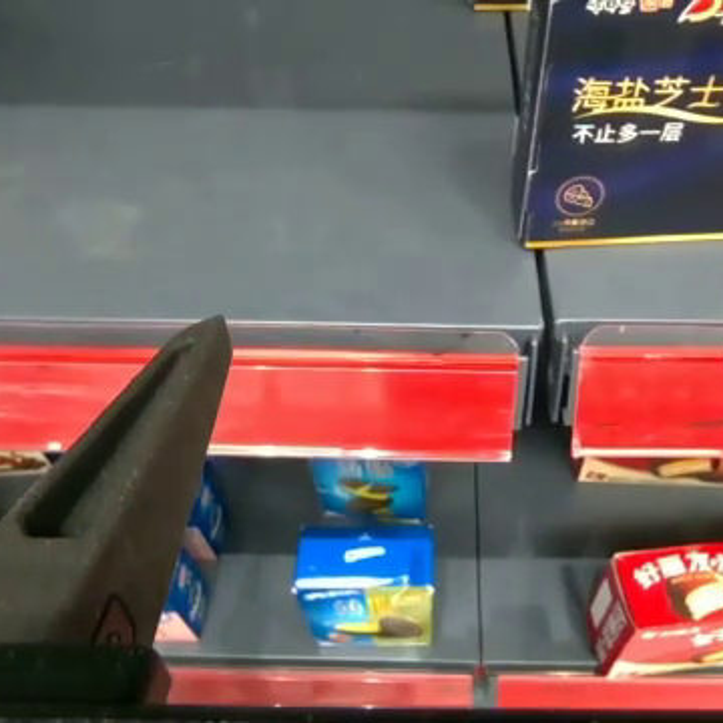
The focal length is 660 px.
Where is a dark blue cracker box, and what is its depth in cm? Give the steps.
Pixel: (364, 565)
Opposite edges: (294, 586), (432, 586)
Size in pixels = 432 − 294 = 138 px
True size ≈ 9.5 cm
Distance = focal length × true size ÷ size in pixels = 660 × 9.5 ÷ 138 = 45.4 cm
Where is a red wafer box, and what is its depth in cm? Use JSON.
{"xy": [707, 603], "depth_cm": 45.0}
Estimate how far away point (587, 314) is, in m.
0.22
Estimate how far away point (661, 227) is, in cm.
23.3
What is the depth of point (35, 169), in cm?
28.2
